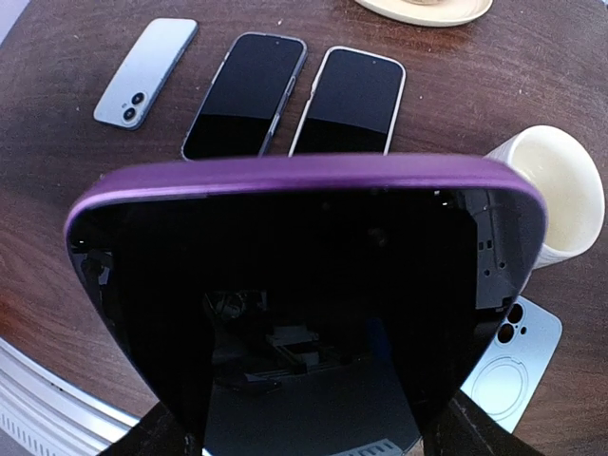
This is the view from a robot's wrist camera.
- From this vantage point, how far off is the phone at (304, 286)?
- 5.3 cm
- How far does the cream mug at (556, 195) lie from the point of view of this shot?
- 18.8 cm
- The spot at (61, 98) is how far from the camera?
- 29.8 cm
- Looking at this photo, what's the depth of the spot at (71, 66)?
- 30.8 cm
